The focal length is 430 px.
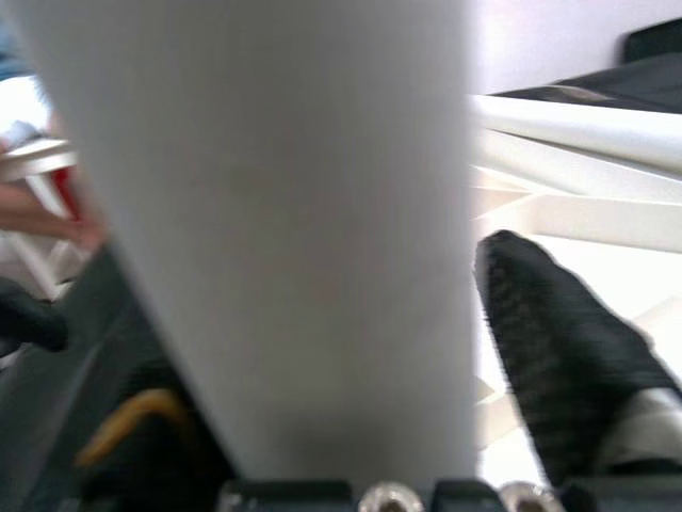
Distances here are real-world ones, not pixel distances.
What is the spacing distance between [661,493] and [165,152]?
2.92 inches

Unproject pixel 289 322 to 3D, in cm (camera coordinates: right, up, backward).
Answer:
(-0.7, -1.0, -6.0)

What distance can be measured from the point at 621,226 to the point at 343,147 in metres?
0.309

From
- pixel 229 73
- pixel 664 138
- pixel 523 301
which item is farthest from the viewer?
pixel 664 138

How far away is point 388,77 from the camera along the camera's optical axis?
47 mm

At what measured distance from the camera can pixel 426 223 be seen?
0.189ft

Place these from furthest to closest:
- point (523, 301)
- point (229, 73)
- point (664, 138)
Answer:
point (664, 138) → point (523, 301) → point (229, 73)

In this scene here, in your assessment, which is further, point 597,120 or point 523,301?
point 597,120

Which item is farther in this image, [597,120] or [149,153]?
[597,120]

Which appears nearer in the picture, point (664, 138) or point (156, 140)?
point (156, 140)

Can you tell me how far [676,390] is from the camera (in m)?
0.060

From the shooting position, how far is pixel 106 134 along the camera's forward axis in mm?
54

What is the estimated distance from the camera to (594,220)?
299 mm

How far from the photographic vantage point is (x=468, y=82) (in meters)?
0.057

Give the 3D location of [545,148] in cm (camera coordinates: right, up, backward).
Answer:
(17.1, 8.8, -36.0)

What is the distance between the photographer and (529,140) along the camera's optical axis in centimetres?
37.5

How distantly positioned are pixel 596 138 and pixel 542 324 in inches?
12.91

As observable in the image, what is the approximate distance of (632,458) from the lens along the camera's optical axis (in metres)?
0.062

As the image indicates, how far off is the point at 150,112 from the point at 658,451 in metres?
0.080

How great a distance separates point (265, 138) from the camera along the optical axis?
0.159ft

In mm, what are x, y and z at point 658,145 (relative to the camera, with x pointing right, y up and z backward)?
(223, 76, -301)

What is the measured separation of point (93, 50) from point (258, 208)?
25mm

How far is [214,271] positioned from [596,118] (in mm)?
372
